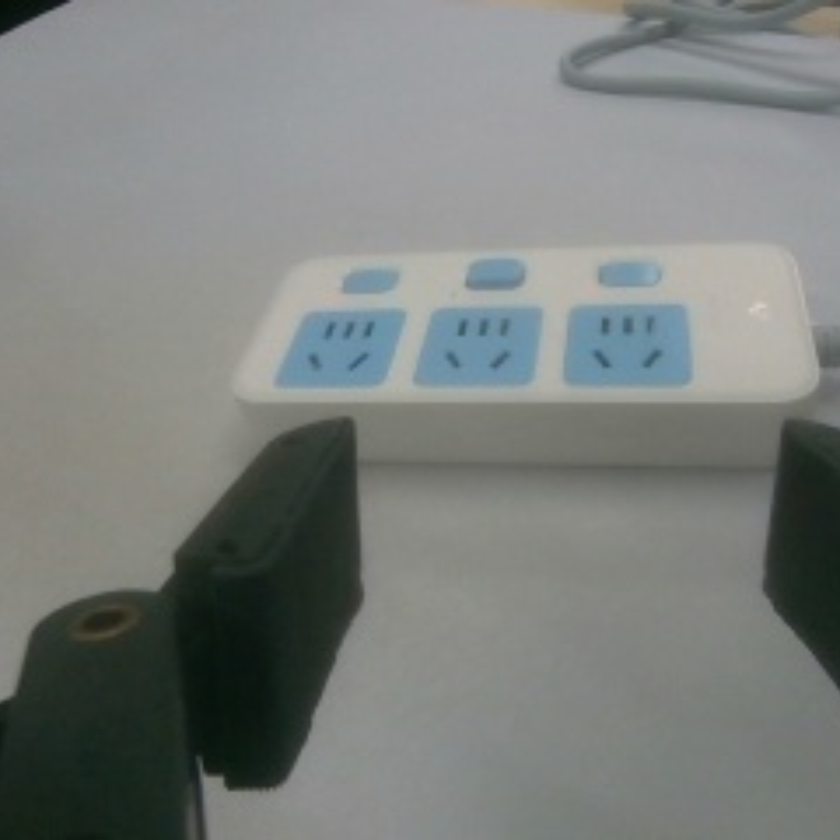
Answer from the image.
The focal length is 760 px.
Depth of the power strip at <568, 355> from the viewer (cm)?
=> 21.1
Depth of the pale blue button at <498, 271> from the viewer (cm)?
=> 23.8
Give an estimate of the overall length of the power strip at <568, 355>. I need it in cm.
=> 16.3
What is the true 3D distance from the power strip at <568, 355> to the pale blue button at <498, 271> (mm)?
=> 44
